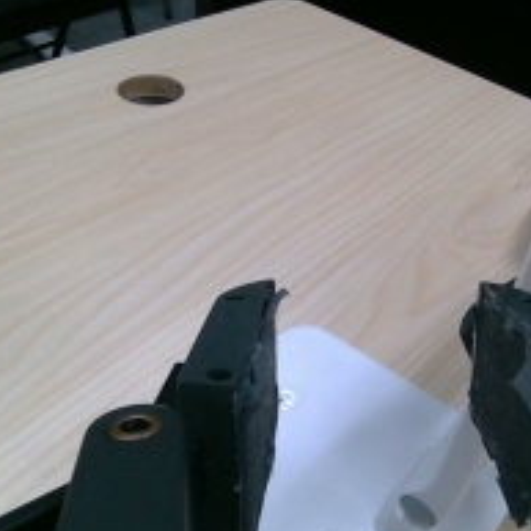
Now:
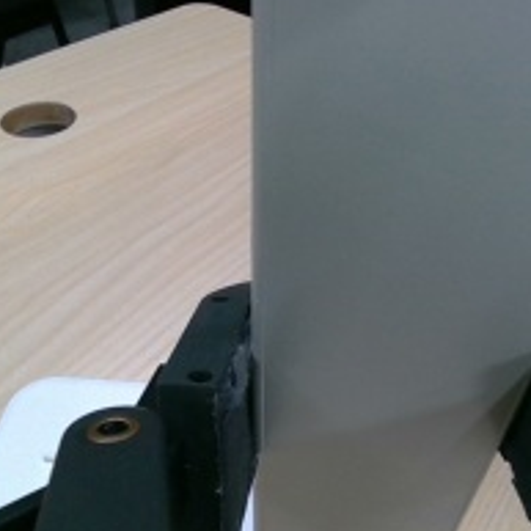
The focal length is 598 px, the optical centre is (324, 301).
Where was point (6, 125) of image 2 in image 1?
[122, 92]
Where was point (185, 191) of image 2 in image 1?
[289, 164]
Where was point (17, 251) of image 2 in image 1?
[144, 203]
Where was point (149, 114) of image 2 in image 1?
[251, 93]
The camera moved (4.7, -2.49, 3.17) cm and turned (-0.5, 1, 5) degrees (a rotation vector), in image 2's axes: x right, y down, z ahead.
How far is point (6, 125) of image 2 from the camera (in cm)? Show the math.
Same point in image 1: (122, 92)
Lens distortion: small
With the camera's turn undone = (122, 92) rotated by (0.5, -1, -5) degrees = (92, 104)
Disparity in x = 92 − 6 = 86 px
Pixels from centre = 92 − 324 = -232 px
Depth = (focal length × move right − pixels from centre × move ahead) ÷ disparity = (598 × 4.7 − (-232) × 3.17) ÷ 86 = (2810.6 − (-735.44)) ÷ 86 = 3546.04 ÷ 86 = 41.2 cm
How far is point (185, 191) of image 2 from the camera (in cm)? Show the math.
Same point in image 1: (289, 164)
Lens distortion: small
With the camera's turn undone = (289, 164) rotated by (0.5, -1, -5) degrees = (266, 162)
Disparity in x = 266 − 185 = 81 px
Pixels from centre = 266 − 324 = -58 px
Depth = (focal length × move right − pixels from centre × move ahead) ÷ disparity = (598 × 4.7 − (-58) × 3.17) ÷ 81 = (2810.6 − (-183.86)) ÷ 81 = 2994.46 ÷ 81 = 37.0 cm
